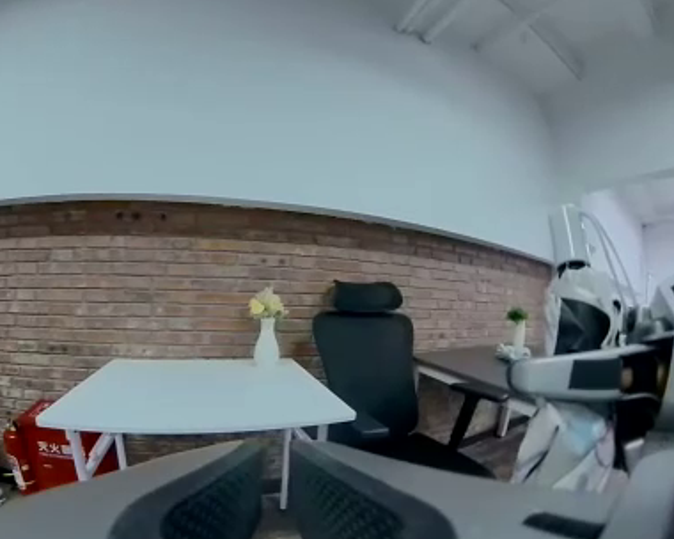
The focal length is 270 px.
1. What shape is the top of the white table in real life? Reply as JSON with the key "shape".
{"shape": "rectangular"}
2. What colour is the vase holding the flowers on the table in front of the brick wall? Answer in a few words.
White
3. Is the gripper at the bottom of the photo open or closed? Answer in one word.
Open
4. Pixel (224, 188) from the black office chair at (366, 362), distance?
about 96.1 cm
5. what depth is pixel (229, 109) at
about 104.4 cm
